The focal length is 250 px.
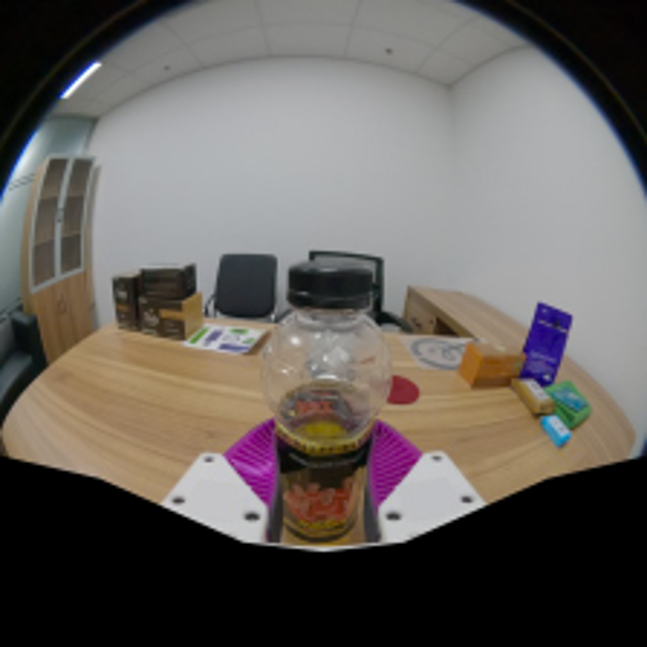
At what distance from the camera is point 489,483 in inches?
8.65

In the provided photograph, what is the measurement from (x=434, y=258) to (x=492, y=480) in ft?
5.81

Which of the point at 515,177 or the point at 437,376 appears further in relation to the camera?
the point at 515,177

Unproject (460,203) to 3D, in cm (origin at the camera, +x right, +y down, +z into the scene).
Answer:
(99.9, -87.3, 151.1)

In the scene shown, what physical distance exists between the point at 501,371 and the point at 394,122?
1.84m

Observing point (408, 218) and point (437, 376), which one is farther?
point (408, 218)

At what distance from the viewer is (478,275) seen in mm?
1375

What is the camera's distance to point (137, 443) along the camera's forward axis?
0.23m

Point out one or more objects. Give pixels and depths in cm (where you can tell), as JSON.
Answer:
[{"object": "black lid", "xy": [330, 287]}, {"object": "teal pack", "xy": [567, 414]}, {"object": "wooden table", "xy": [145, 391], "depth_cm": 33.4}, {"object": "purple upright card", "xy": [547, 342]}, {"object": "orange box", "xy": [489, 365], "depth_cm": 42.2}, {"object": "pink coaster", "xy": [402, 391], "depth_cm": 43.0}]

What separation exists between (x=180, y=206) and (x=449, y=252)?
6.768ft

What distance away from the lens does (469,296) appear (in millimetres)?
1409

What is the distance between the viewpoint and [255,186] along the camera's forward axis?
150.4 centimetres

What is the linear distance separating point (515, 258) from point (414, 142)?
1.13 metres

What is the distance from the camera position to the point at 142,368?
0.39 metres

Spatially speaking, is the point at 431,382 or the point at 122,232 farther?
the point at 122,232

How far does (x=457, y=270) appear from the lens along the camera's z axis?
5.314 ft

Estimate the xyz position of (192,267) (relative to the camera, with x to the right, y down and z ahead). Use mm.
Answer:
(-310, -128, 521)

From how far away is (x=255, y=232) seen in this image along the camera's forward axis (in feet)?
5.31
